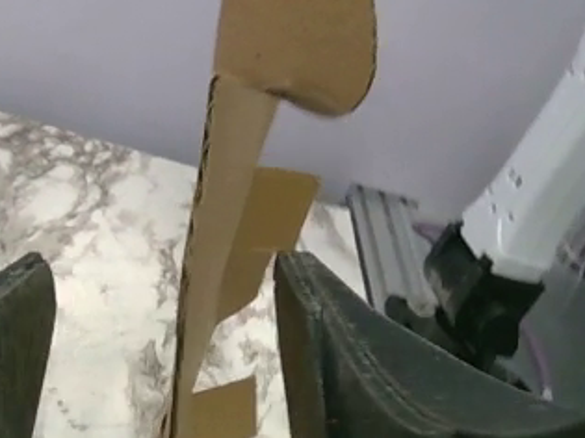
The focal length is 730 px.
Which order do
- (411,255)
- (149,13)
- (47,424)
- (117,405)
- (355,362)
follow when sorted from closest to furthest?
(355,362) → (47,424) → (117,405) → (149,13) → (411,255)

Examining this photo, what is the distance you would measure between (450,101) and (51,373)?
55.5 centimetres

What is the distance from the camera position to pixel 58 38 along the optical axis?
797 millimetres

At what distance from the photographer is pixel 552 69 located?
2.774 feet

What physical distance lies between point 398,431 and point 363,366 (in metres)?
0.022

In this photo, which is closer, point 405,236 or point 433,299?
point 433,299

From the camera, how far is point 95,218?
0.701 m

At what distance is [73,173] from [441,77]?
427 millimetres

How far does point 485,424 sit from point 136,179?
2.425 feet

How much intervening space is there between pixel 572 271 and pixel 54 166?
61.6 cm

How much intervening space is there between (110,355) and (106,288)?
0.077m

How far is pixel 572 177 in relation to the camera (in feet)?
1.809

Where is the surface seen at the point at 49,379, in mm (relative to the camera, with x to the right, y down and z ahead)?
(-180, 119, 526)

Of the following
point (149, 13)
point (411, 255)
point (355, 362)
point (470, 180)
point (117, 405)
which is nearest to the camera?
point (355, 362)

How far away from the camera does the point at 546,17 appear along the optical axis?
0.808m

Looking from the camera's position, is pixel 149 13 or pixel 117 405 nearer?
pixel 117 405

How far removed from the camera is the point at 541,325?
0.823m

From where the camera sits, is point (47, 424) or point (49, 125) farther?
point (49, 125)

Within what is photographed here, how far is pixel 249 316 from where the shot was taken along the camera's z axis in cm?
66.7

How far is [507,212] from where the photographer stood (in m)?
0.581

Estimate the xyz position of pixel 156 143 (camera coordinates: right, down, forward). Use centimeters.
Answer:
(-16.7, -9.2, 87.8)

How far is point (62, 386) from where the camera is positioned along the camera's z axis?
52.6 centimetres

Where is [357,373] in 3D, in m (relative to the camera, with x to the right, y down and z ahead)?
(0.007, 0.018, 0.087)
